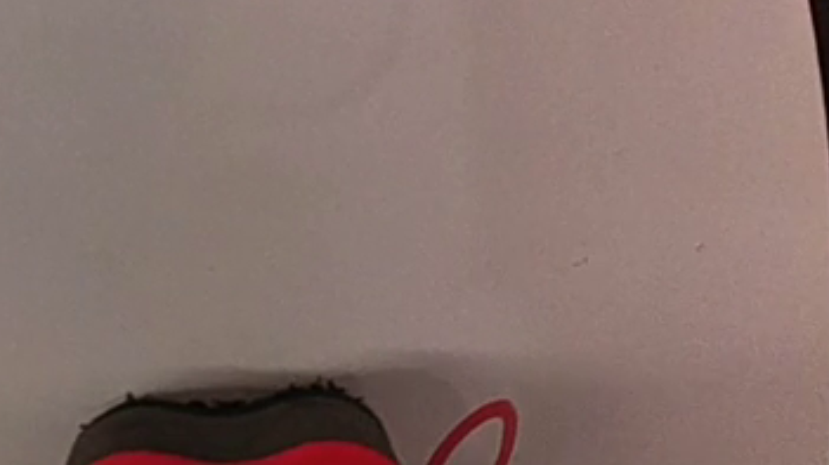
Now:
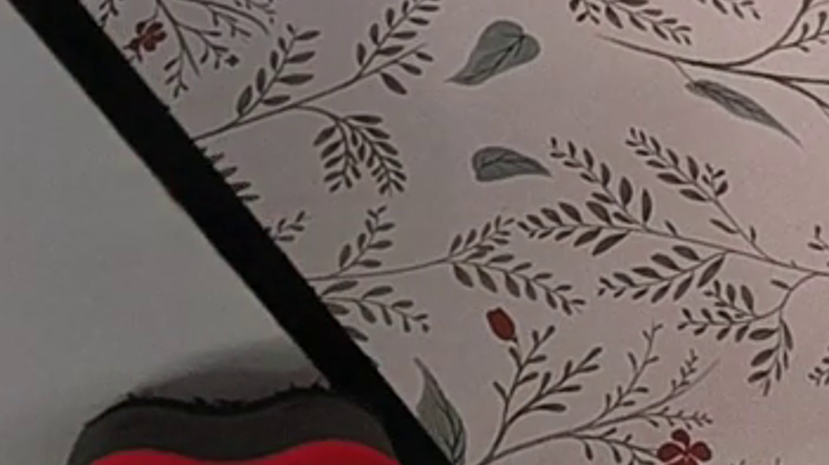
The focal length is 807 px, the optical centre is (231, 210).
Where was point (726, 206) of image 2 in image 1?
out of view
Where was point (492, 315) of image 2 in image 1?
hidden
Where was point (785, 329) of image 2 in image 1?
out of view
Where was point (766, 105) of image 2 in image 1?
out of view
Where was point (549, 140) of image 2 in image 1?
out of view
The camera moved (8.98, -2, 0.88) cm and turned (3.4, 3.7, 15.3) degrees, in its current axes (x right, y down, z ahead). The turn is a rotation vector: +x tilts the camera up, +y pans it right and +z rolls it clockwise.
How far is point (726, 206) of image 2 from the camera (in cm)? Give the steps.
Same point in image 1: out of view, so can't triangulate
Depth by eye ≈ 20.8 cm
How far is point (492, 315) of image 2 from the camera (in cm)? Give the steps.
Same point in image 1: hidden, so can't triangulate
Depth by eye ≈ 21.2 cm
